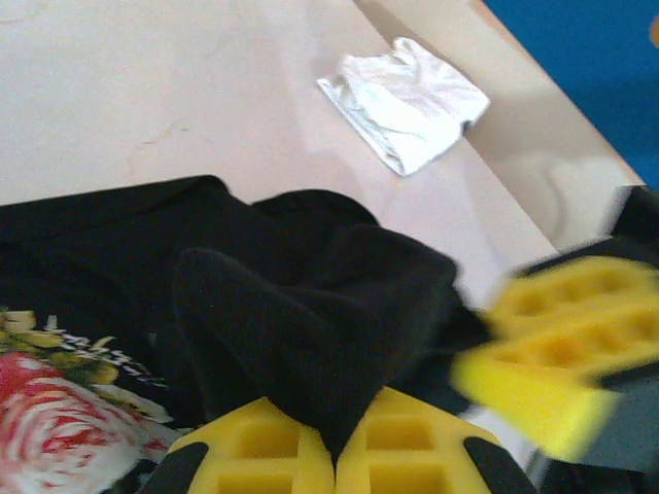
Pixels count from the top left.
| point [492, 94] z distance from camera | 24.7 inches |
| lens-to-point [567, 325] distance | 4.6 inches |
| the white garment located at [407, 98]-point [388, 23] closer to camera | The white garment located at [407, 98] |
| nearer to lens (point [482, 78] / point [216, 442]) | Point [216, 442] |
